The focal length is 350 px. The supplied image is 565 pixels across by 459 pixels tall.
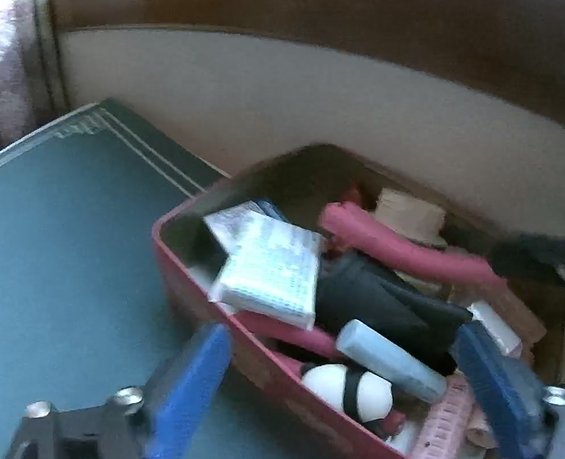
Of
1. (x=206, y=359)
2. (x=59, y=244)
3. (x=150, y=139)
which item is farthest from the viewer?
(x=150, y=139)

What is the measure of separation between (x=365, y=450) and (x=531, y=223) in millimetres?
204

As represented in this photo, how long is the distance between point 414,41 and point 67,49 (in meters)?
0.703

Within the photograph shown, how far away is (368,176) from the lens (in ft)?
0.956

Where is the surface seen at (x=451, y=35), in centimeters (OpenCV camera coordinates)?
(10.4, -12.7, 18.1)

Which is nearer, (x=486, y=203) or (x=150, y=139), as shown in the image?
(x=486, y=203)

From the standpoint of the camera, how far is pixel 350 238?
204 mm

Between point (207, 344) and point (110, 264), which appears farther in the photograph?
point (110, 264)

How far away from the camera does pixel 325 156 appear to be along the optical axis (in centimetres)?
30.3

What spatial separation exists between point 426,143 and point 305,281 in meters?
0.146

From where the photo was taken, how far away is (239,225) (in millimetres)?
240

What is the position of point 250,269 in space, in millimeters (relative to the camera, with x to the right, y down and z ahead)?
(-17, 21, 186)

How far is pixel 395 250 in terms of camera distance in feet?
0.644

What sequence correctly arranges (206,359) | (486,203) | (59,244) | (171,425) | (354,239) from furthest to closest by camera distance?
(59,244) → (486,203) → (354,239) → (206,359) → (171,425)

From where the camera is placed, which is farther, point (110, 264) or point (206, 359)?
point (110, 264)

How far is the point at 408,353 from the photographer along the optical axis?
0.580 ft

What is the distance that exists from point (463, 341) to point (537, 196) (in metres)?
0.177

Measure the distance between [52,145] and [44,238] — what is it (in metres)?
0.196

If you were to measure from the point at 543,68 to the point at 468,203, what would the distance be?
4.91 inches

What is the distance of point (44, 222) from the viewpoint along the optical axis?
29.8 cm

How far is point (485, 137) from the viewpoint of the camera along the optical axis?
0.693ft

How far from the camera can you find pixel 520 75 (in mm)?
165

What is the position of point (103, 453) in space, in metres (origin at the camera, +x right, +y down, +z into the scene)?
(-0.040, 0.046, 0.056)
